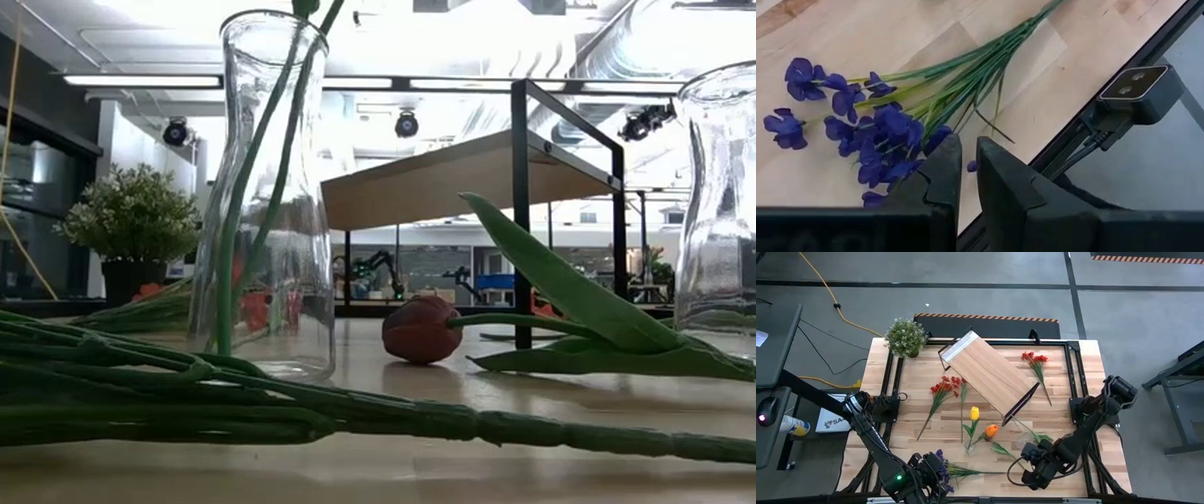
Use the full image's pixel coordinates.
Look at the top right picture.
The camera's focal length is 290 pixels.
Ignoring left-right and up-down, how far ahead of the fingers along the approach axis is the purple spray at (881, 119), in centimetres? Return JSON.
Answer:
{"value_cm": 6}
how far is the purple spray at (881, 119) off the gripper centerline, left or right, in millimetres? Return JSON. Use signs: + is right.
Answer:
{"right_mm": -49}
